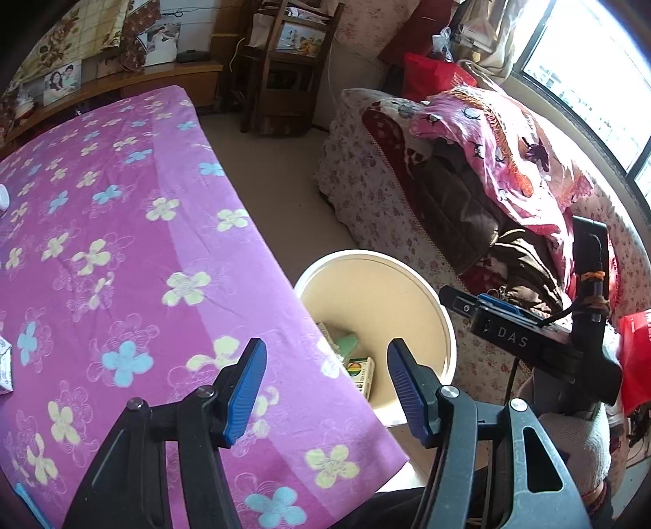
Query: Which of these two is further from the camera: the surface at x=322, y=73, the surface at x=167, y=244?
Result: surface at x=322, y=73
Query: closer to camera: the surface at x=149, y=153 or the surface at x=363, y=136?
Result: surface at x=149, y=153
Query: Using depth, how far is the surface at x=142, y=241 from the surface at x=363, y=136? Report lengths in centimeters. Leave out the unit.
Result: 70.5
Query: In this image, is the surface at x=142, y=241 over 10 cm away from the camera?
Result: Yes
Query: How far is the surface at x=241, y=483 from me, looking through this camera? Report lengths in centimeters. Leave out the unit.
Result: 11.9
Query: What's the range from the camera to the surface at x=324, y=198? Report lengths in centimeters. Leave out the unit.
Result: 102.4
